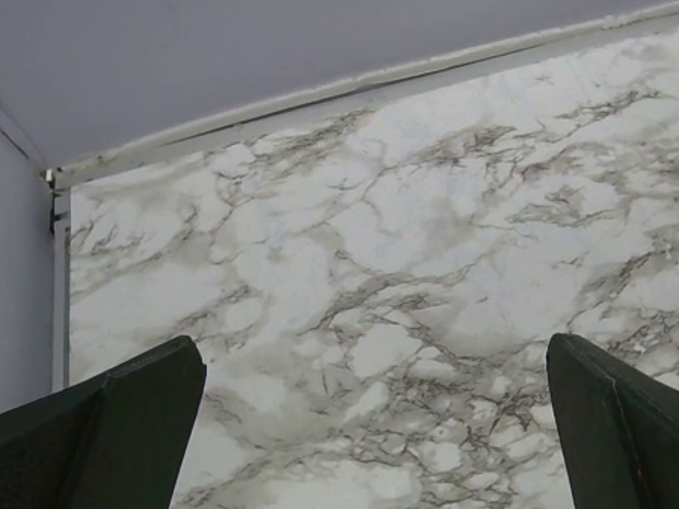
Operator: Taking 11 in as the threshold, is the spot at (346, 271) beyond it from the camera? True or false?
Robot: true
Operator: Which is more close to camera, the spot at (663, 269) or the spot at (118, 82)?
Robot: the spot at (663, 269)
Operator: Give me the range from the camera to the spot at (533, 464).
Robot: 16 in
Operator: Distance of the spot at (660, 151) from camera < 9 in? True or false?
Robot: false
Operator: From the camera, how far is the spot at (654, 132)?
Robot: 20 in
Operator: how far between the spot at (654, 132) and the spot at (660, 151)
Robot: 1 in
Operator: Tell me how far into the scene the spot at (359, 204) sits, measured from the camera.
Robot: 21 in
